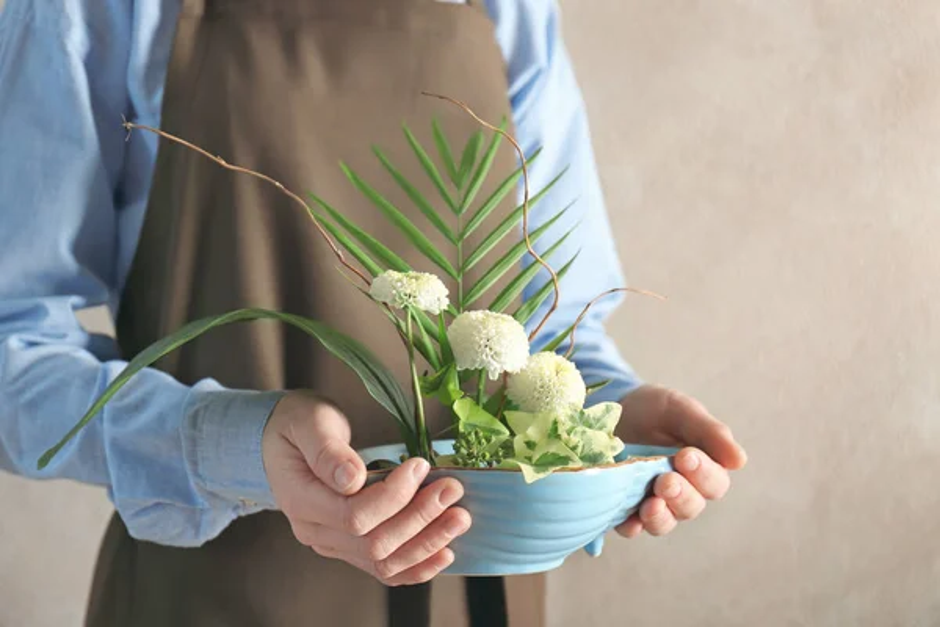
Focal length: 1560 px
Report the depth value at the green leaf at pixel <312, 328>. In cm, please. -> 122 cm
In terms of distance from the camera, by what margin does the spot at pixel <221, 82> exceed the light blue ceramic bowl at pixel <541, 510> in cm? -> 32 cm
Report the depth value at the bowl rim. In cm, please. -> 116 cm
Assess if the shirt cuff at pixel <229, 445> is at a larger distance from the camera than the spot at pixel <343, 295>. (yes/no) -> no
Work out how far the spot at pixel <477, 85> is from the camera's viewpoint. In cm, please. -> 160 cm
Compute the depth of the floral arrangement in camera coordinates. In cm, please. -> 125 cm
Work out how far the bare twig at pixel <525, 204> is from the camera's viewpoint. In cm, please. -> 127 cm
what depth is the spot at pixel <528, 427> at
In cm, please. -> 122 cm
